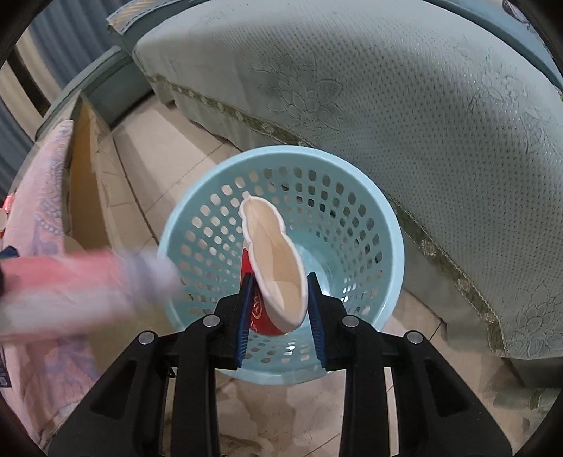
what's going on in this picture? a black gripper is holding a squashed red and white cup-like object over a round basket with holes, on a tiled floor beside furniture draped in greyish-green fabric.
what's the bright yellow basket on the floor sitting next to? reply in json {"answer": "the basket is light blue, not yellow, and it sits next to a fabric-covered piece of furniture"}
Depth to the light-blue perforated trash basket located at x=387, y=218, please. 21.8 centimetres
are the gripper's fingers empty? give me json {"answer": "no"}
